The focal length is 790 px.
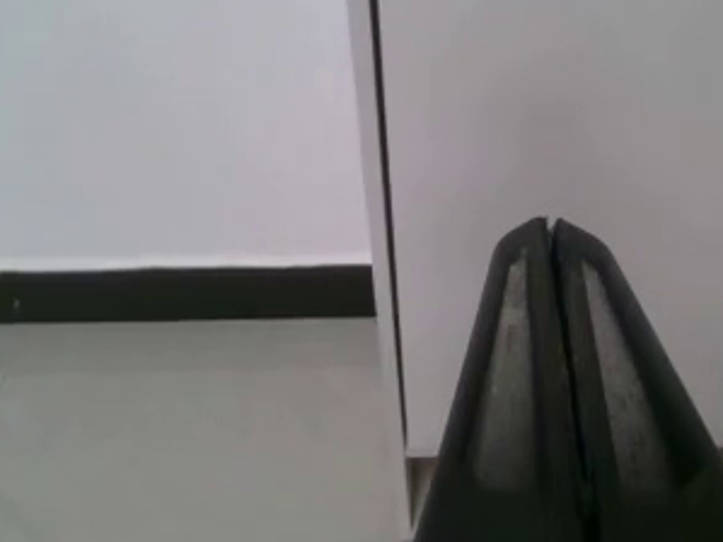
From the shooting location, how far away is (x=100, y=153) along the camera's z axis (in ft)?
1.912

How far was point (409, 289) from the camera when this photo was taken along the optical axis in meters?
0.354

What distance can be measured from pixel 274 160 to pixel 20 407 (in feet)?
0.898

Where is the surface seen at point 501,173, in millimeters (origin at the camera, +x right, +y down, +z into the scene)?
(56, -39, 309)

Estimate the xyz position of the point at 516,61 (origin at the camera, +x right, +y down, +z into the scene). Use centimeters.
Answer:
(5.5, -7.5, 27.5)

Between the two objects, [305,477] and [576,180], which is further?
[305,477]

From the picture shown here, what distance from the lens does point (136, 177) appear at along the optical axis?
0.594 meters

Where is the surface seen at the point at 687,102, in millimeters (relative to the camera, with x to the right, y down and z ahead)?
(124, -64, 283)

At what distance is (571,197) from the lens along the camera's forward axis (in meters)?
0.316

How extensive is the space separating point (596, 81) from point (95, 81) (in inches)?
14.75

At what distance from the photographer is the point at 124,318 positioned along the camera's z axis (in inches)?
26.41

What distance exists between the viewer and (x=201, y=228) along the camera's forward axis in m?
0.620

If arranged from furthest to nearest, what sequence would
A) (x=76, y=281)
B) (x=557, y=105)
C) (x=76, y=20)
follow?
1. (x=76, y=281)
2. (x=76, y=20)
3. (x=557, y=105)

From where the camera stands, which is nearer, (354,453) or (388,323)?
(388,323)

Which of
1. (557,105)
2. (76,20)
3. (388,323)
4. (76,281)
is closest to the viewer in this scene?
(557,105)

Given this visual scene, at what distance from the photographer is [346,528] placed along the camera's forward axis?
54.8 cm

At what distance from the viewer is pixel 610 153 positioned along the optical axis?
0.300m

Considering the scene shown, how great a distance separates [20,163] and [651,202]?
0.455 meters

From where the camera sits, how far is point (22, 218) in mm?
625

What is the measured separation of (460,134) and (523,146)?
0.026m

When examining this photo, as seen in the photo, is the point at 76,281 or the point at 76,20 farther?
the point at 76,281

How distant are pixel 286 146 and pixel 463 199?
273 mm

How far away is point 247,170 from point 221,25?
109 mm
